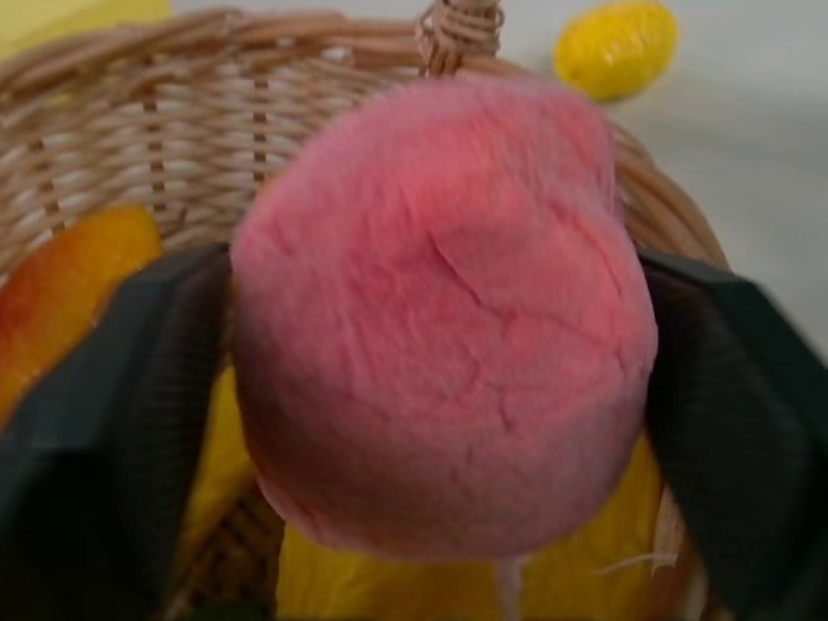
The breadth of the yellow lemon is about 6.7 centimetres.
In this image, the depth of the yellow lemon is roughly 34.5 centimetres.
